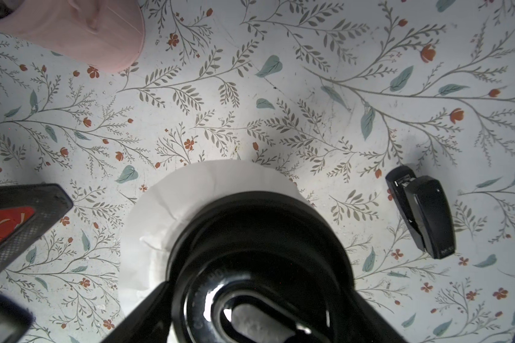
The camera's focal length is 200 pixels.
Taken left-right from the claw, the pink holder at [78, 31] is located 15.3 centimetres to the left.
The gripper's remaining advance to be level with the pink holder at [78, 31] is 14.2 centimetres.
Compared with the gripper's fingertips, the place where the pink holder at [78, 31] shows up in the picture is higher.
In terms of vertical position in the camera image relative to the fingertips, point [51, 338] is further down.
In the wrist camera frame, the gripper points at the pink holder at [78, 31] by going up.
